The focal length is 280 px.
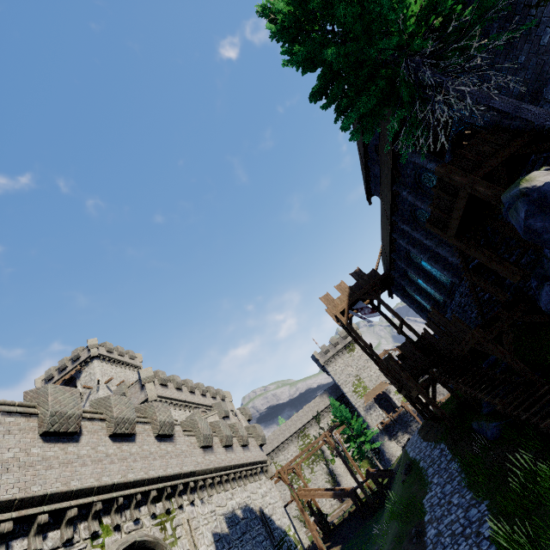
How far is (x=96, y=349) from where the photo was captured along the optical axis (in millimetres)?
44031

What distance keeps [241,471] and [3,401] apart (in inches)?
638

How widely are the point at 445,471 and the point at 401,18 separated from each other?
1867 cm

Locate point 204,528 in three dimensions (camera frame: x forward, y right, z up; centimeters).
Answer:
(1412, -364, -1300)

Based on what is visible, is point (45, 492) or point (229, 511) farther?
point (229, 511)

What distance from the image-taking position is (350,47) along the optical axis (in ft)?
27.8

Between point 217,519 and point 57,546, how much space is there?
369 inches

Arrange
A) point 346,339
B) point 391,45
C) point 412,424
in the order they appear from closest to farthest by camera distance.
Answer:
point 391,45
point 412,424
point 346,339

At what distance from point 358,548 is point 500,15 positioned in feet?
96.7

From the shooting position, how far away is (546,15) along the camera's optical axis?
25.0 ft

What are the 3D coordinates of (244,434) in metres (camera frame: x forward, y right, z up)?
(23.23, -2.58, -13.47)

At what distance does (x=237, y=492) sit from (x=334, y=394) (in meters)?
41.6

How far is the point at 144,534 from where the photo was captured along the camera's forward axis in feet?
36.0

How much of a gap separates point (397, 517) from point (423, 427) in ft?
29.8

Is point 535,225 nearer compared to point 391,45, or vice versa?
point 535,225

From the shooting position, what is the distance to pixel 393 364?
1900cm

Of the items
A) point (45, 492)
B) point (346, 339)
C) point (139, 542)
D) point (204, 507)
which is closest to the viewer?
point (45, 492)

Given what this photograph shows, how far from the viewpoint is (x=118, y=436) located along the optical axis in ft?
41.2

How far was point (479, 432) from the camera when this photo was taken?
13617 mm

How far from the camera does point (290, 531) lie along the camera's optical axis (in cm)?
2144

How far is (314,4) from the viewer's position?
8938 mm

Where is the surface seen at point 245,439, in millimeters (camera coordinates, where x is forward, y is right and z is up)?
(23031, -2483, -13783)
